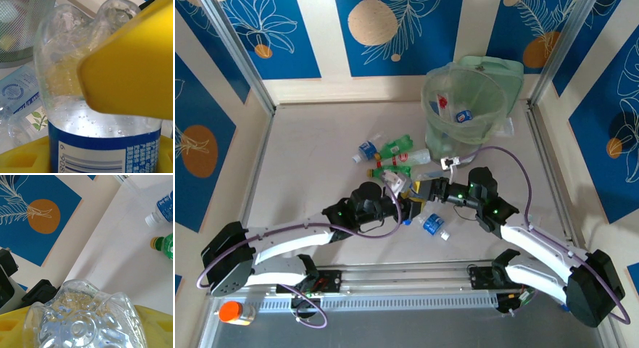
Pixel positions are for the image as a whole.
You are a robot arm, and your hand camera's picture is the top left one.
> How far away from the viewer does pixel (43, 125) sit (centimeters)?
22.5 cm.
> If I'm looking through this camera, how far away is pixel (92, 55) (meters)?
0.041 m.
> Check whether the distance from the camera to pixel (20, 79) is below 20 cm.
No.
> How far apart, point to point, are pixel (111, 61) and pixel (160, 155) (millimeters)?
49 mm.
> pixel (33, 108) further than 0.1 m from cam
Yes.
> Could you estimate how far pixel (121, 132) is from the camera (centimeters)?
5.3 cm.
